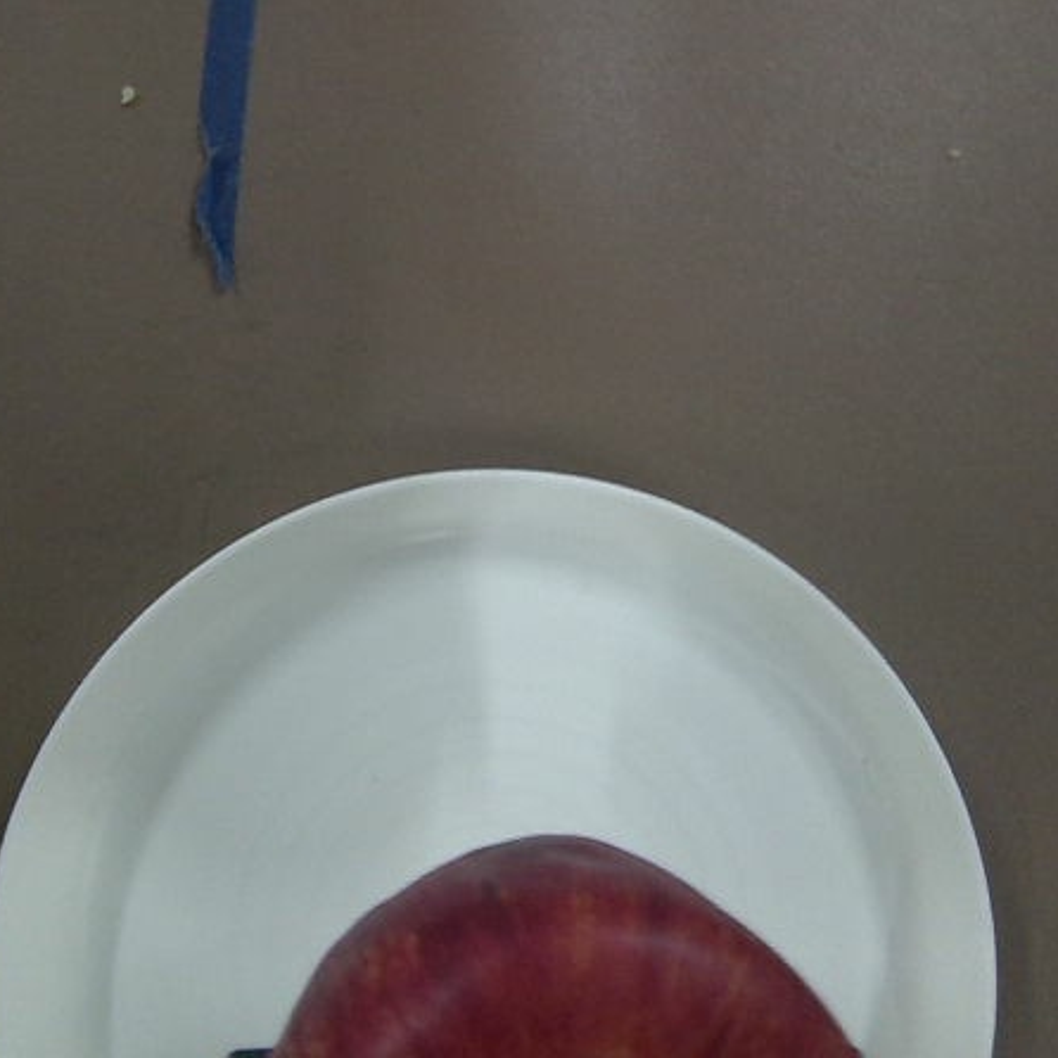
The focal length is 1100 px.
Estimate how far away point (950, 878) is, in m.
0.21
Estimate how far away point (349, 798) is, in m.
0.22
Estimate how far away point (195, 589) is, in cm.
20.5
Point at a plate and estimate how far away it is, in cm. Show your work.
Pixel: (440, 665)
Edges: (34, 763), (947, 763)
Apparent size = 947 - 34 = 913 px
Actual size: about 17.1 cm
Depth = focal length * actual size / apparent size = 1100 * 17.1 / 913 = 20.6 cm
